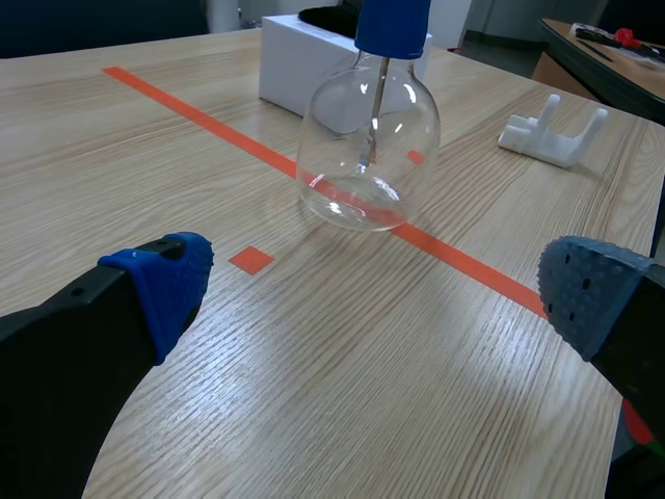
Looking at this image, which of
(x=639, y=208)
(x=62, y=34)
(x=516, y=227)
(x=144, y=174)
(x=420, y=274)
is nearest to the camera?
(x=420, y=274)

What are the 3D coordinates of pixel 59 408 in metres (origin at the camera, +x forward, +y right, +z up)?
(0.063, -0.043, -0.024)

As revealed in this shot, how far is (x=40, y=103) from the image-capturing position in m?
0.346

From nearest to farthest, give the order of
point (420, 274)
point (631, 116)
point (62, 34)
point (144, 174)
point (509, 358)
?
point (509, 358), point (420, 274), point (144, 174), point (62, 34), point (631, 116)

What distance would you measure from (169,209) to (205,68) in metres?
0.279

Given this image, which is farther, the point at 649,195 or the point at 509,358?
the point at 649,195

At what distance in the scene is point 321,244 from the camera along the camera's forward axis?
0.860 ft

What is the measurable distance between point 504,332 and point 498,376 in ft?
0.108

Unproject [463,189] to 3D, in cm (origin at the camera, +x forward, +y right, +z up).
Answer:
(34.8, 10.9, 5.7)

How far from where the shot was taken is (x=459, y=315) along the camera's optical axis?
9.22 inches

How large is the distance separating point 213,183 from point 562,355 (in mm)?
250

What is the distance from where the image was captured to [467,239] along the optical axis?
29.3 centimetres

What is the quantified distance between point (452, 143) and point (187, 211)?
0.914 ft

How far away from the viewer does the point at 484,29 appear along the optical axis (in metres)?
3.663

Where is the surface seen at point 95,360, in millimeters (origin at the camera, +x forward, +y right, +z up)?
(71, -42, -18)

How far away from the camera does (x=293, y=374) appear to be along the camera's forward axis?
0.188 metres

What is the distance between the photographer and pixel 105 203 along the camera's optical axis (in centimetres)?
26.0

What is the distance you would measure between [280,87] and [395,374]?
0.318 metres

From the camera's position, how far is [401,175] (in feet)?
0.835

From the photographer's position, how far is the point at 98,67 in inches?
16.66

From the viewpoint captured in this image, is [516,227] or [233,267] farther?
[516,227]

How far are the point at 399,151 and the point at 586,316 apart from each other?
0.572 ft

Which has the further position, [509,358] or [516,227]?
[516,227]
